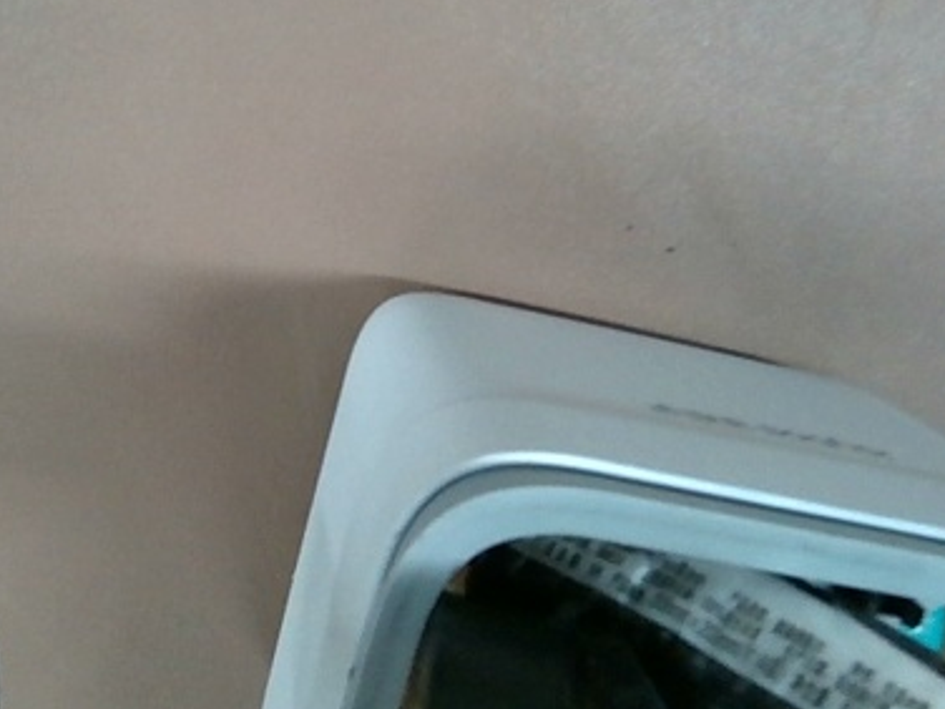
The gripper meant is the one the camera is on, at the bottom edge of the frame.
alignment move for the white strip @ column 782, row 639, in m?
0.079 m right / 0.013 m up
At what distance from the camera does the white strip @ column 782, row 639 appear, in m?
0.150 m
